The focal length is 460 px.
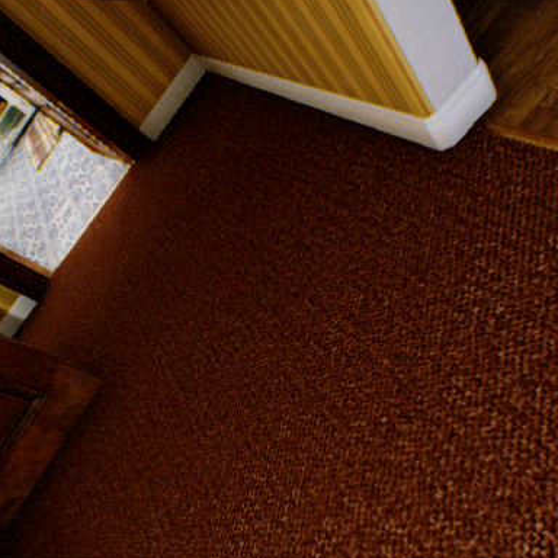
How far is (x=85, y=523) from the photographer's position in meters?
2.08

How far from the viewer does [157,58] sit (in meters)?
3.62

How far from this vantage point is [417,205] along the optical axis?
183 centimetres

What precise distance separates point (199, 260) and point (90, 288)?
1.23 metres

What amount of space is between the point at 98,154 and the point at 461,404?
14.4ft

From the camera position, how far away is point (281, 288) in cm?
206

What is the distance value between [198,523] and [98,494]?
76cm

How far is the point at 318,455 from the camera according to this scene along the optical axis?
1.52 meters

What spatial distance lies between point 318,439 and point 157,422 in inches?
36.5

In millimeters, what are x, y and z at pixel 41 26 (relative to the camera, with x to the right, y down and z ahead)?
(-1584, -1639, 3188)

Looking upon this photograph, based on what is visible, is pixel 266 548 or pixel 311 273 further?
pixel 311 273

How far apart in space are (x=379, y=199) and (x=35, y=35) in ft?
8.83

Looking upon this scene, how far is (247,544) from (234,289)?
1.15 meters

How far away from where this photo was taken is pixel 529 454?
1185mm

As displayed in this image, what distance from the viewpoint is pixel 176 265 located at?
8.91 feet

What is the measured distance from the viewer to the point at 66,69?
3290 millimetres

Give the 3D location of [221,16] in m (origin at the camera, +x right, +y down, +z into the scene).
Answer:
(-0.30, -1.27, 2.49)

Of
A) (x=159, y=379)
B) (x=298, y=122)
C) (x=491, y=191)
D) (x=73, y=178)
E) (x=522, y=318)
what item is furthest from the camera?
(x=73, y=178)

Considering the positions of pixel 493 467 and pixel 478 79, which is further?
pixel 478 79

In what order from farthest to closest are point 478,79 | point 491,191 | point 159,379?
point 159,379
point 478,79
point 491,191

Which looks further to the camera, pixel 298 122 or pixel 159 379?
pixel 298 122

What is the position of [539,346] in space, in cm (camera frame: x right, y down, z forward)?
(69, 19, 131)

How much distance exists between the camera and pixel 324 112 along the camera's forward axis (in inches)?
98.9
